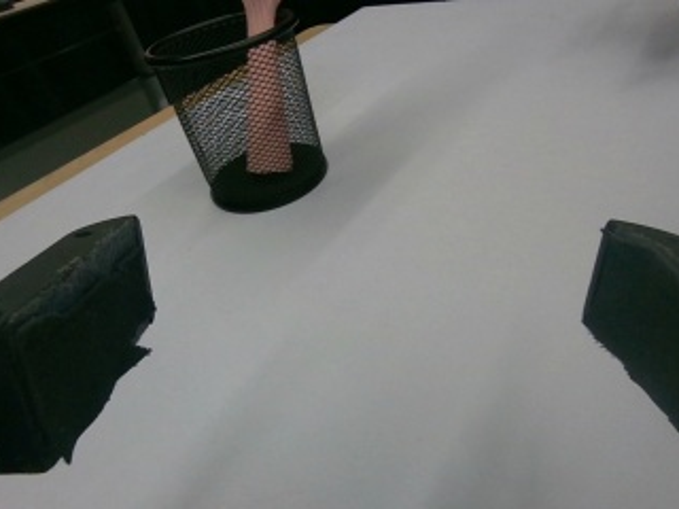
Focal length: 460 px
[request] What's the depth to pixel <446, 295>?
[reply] 208 mm.
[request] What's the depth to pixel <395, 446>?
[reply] 158 mm.
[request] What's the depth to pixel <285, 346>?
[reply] 204 mm.
